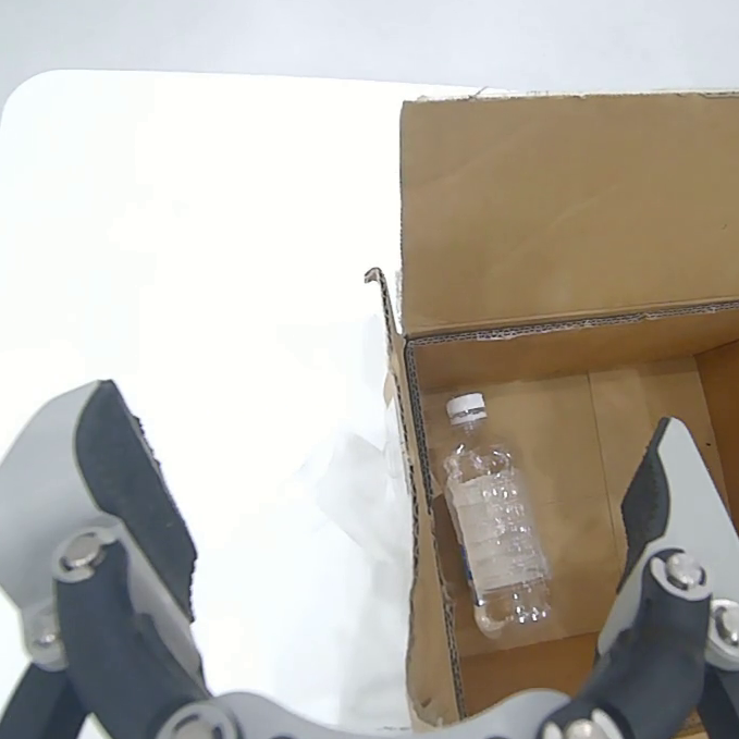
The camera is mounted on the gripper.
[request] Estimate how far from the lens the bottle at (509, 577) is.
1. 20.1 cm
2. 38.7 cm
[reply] 2.
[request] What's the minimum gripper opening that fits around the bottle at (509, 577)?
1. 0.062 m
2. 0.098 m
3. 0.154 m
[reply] 1.
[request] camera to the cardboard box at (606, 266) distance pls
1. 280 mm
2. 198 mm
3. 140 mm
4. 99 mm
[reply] 1.
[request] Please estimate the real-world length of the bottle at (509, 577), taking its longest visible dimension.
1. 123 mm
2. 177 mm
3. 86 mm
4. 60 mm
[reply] 2.
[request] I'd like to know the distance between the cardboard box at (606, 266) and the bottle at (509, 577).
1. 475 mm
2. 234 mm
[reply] 2.
